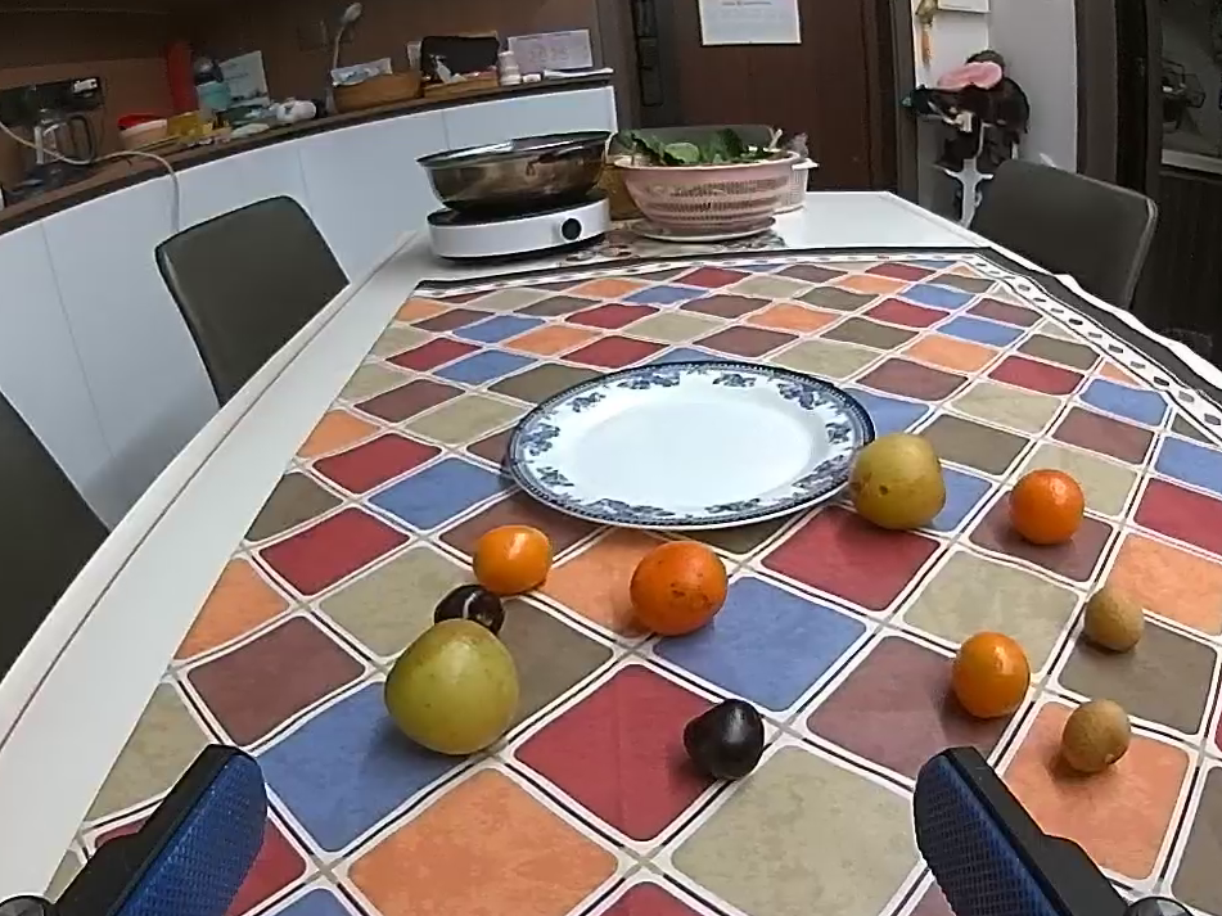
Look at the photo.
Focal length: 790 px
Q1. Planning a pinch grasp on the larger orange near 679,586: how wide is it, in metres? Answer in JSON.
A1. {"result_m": 0.04}

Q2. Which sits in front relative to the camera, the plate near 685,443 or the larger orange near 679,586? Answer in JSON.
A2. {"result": "larger orange"}

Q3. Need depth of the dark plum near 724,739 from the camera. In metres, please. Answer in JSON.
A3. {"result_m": 0.25}

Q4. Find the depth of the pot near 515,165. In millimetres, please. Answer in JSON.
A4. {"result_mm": 903}

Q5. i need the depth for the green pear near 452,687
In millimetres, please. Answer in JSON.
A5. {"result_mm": 264}

